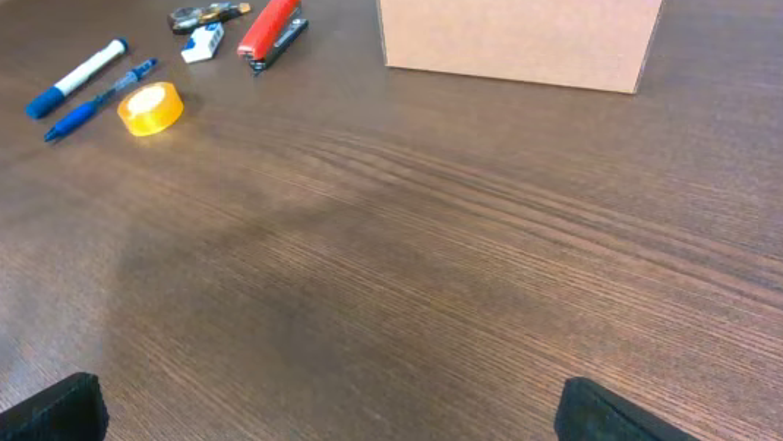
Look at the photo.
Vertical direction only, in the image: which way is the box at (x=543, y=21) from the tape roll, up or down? Up
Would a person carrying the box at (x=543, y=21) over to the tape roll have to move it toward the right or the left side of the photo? Left
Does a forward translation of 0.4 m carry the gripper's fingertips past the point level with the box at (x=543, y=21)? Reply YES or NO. YES
